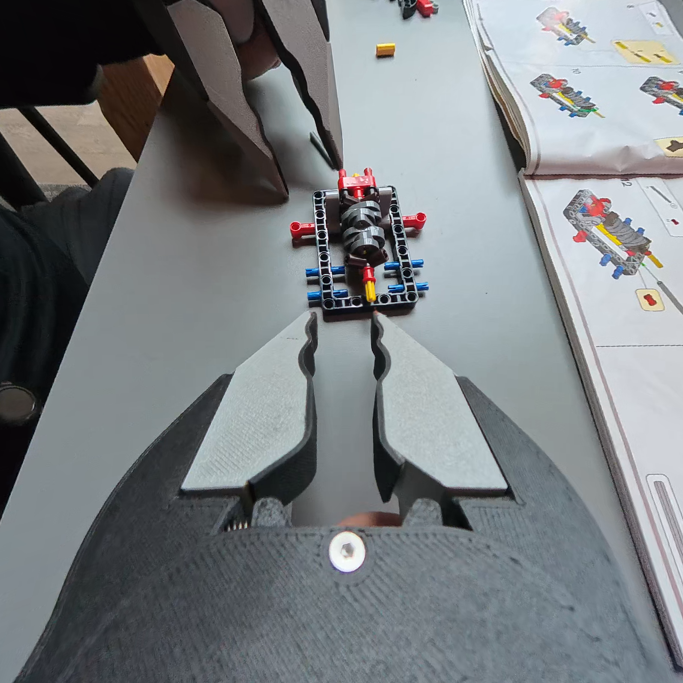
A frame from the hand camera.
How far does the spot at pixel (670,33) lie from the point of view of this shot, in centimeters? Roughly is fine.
29 cm
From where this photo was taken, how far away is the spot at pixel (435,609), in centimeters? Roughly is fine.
4 cm
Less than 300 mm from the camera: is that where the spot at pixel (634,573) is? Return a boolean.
true
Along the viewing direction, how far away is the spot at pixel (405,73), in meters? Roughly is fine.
0.27 m
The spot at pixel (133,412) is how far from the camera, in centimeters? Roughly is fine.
16 cm
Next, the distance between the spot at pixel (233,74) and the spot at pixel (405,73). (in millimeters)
174 mm
